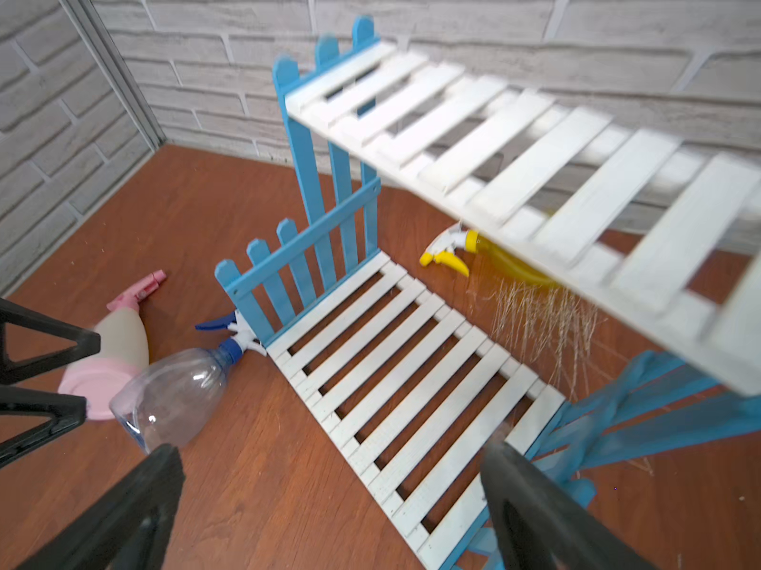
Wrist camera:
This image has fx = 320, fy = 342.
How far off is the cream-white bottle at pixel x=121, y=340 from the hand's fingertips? 425 millimetres away.
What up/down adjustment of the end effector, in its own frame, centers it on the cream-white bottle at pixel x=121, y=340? The gripper should go 164 millimetres down.
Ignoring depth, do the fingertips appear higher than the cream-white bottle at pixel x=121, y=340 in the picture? No.
